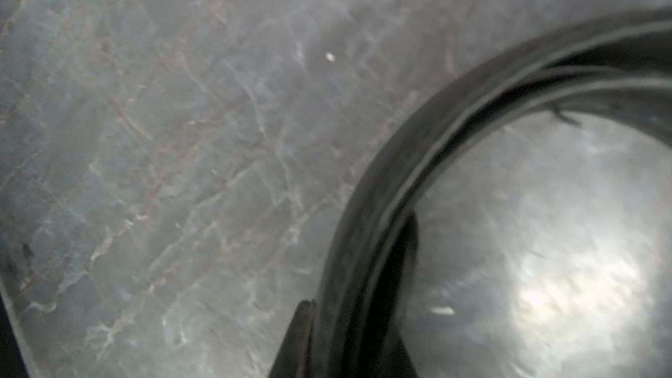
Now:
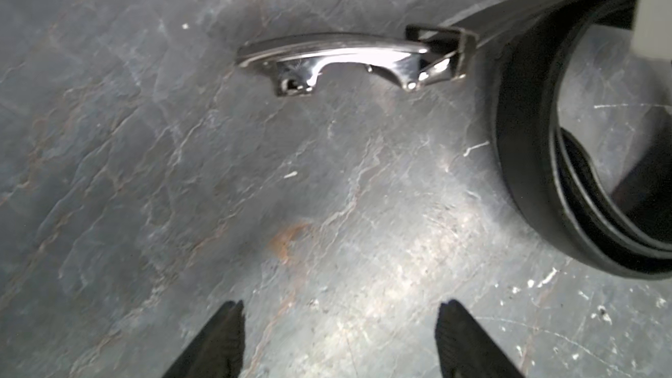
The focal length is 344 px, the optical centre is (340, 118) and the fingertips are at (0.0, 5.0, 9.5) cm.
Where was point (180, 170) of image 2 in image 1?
[295, 253]
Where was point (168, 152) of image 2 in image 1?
[283, 225]
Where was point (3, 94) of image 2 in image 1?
[133, 114]
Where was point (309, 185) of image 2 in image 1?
[469, 337]
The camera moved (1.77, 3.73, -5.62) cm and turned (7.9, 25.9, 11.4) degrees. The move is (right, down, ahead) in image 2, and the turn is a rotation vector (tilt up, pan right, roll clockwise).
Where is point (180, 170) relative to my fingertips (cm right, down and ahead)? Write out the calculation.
Match in image 1: (295, 253)
Lens distortion: small
With the camera's turn undone = (295, 253) rotated by (-7.9, -25.9, -11.4) degrees = (147, 367)
Disparity in y = 367 - 170 = 197 px
Pixels from centre = 367 - 118 = 249 px
Depth = (focal length * move down - pixels from centre * move ahead) / disparity = (344 * 3.73 - 249 * (-5.62)) / 197 = (1283.12 - (-1399.38)) / 197 = 2682.5 / 197 = 13.6 cm
Right of the camera ≈ -6.3 cm
Down from the camera ≈ 1.9 cm
Offset = (right, down, depth) - fingertips = (-6.3, 1.9, 13.6) - (0.0, 5.0, 9.5) = (-6.3, -3.1, 4.1) cm
Would closing now pinch that exact spot? no
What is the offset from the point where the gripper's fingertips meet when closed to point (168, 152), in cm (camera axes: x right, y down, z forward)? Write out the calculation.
Match in image 1: (283, 225)
Lens distortion: small
With the camera's turn undone = (283, 225) rotated by (-7.9, -25.9, -11.4) degrees = (124, 338)
Disparity in y = 338 - 152 = 186 px
Pixels from centre = 338 - 118 = 220 px
Depth = (focal length * move down - pixels from centre * move ahead) / disparity = (344 * 3.73 - 220 * (-5.62)) / 186 = (1283.12 - (-1236.4)) / 186 = 2519.52 / 186 = 13.5 cm
Right of the camera = (x - centre x) * depth / focal length = (168 - 340) * 13.5 / 344 = -6.8 cm
Down from the camera = (y - centre y) * depth / focal length = (152 - 118) * 13.5 / 344 = 1.3 cm
Offset = (right, down, depth) - fingertips = (-6.8, 1.3, 13.5) - (0.0, 5.0, 9.5) = (-6.8, -3.7, 4.0) cm
Would closing now pinch that exact spot? no
